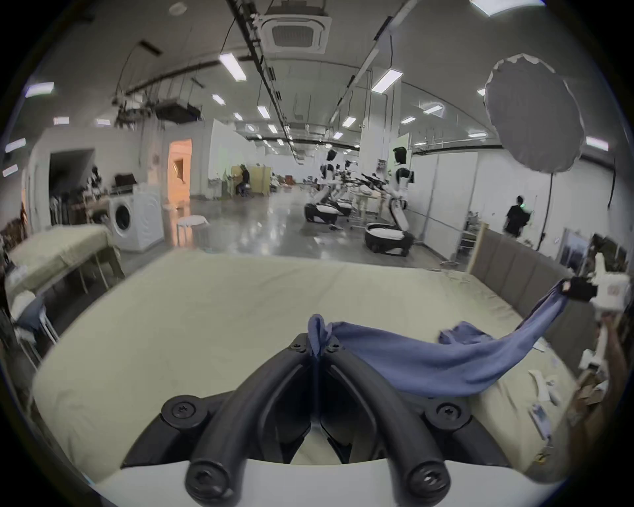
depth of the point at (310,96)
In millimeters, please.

6141 mm

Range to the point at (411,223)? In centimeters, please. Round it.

370 cm

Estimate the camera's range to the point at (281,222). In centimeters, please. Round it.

386 cm

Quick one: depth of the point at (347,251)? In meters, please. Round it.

2.65 m

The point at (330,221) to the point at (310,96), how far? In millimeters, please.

6473 mm

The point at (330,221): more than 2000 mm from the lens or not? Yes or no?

yes

